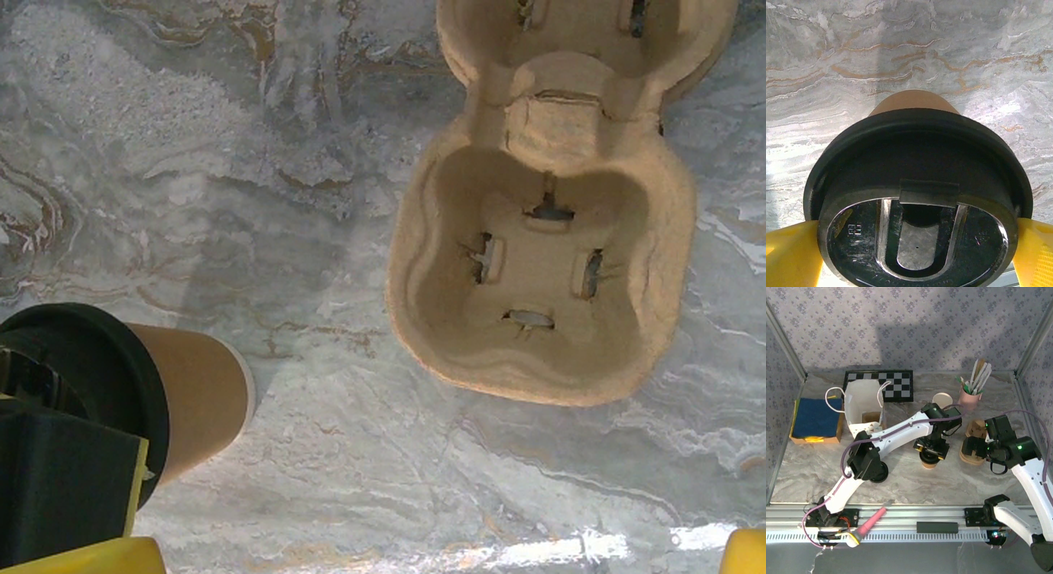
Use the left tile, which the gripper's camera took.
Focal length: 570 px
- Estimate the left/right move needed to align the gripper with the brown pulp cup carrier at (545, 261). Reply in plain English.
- The side offset from the fingertips to the brown pulp cup carrier at (545, 261) works out to 4.5 cm to the right.
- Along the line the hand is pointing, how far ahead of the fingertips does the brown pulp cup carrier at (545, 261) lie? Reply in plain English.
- The gripper's remaining advance to be level with the brown pulp cup carrier at (545, 261) is 16.5 cm.
